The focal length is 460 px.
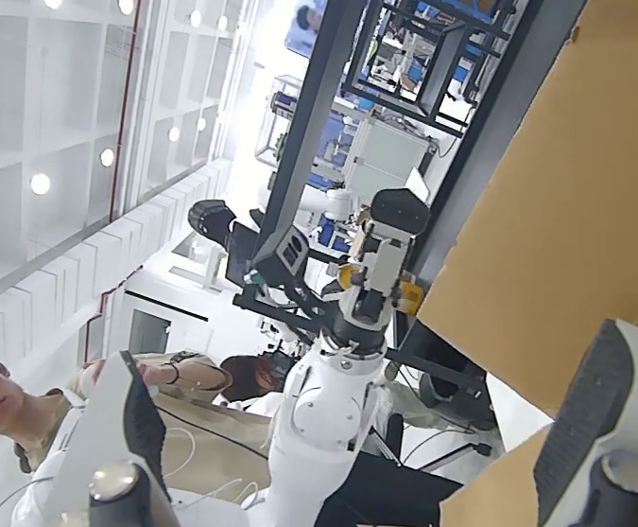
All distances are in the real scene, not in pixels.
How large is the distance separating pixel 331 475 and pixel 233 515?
0.19 metres

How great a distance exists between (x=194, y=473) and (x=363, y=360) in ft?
1.85

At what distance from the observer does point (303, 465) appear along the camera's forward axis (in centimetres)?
53.2

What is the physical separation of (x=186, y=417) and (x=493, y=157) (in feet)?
2.58

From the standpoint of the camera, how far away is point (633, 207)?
22.1 centimetres

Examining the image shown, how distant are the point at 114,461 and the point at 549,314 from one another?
24.8 centimetres

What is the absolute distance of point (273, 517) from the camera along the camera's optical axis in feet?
1.97

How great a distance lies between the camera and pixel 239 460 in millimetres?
903

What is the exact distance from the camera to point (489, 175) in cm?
77.3

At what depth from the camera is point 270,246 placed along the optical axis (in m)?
0.46

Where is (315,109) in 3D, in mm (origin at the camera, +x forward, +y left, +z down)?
(794, 8, -248)

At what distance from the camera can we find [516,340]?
27.7 centimetres

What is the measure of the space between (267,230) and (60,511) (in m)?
0.78

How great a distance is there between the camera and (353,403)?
483 millimetres

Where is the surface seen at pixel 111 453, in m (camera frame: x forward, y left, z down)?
(0.092, 0.041, 0.038)

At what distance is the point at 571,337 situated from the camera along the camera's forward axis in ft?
0.84

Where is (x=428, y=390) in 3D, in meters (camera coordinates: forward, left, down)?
(1.495, -0.364, 0.451)
